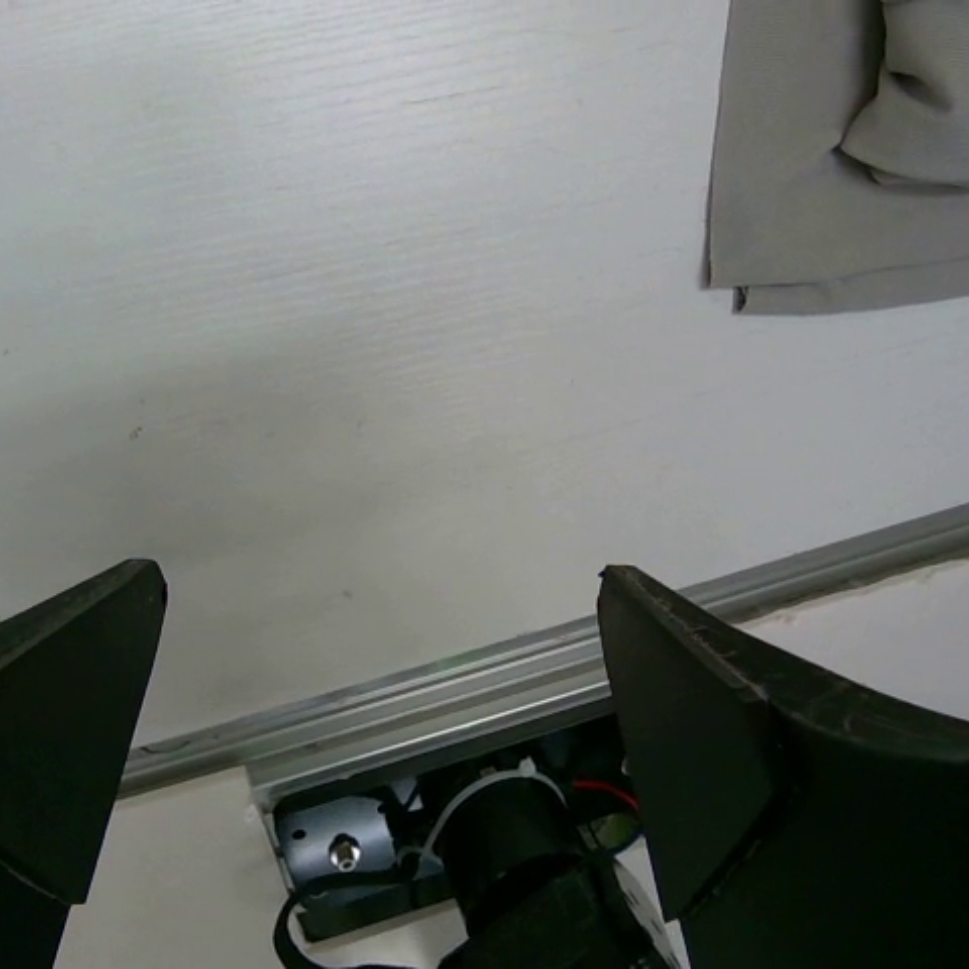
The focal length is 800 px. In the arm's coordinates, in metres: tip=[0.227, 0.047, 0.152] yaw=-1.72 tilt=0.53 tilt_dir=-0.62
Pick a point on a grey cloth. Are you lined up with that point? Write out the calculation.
Grey cloth: at (889, 170)
Where the gripper would land: (286, 376)
Error right in the picture ≈ 0.220 m
Error up in the picture ≈ 0.066 m
Picture right, in the arm's axes = (cos(yaw), sin(yaw)) = (cos(-1.72), sin(-1.72)) = (-0.149, -0.989)
Picture up, in the arm's axes = (-sin(yaw), cos(yaw)) = (0.989, -0.149)
Move = error right × picture right + error up × picture up = 0.220 × (-0.149, -0.989) + 0.066 × (0.989, -0.149) = (0.032, -0.227) m
Target = tip + move = (0.227, 0.047) + (0.032, -0.227) = (0.259, -0.180) m
Length of the move = √(0.032² + (-0.227)²) = 0.229 m
Lined up (within 0.02 m)? 0.229 ≥ 0.02, so no
